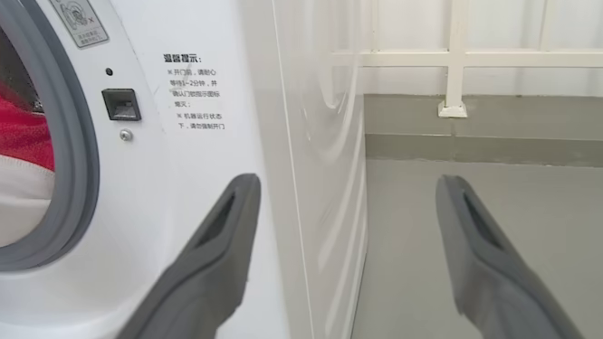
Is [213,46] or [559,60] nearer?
[213,46]

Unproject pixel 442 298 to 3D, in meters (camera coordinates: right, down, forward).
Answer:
(0.237, 0.220, 0.746)

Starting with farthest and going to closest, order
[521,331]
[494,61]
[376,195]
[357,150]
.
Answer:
1. [494,61]
2. [376,195]
3. [357,150]
4. [521,331]

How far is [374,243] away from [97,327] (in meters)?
0.570

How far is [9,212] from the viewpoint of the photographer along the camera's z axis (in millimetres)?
366

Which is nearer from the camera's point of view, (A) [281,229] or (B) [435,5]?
(A) [281,229]

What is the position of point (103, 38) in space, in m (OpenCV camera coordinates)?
(-0.124, -0.083, 0.284)

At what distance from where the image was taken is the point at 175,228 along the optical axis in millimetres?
326

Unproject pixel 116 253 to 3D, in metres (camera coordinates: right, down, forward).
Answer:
(-0.154, 0.070, 0.384)

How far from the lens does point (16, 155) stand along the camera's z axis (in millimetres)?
375

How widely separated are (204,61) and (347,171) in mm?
370

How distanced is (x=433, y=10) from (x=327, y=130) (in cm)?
91.8

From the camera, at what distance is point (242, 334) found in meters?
0.365

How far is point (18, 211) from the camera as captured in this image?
0.369 meters

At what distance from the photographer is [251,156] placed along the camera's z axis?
0.279m

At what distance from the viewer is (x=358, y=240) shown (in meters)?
0.744

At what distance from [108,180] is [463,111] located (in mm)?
1034

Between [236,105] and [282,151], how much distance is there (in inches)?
2.31

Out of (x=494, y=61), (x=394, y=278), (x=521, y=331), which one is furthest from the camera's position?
(x=494, y=61)

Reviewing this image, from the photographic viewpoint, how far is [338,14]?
1.598ft

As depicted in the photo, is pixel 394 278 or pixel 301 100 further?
pixel 394 278

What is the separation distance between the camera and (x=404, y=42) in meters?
1.265

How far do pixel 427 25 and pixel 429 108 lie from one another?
0.768 feet
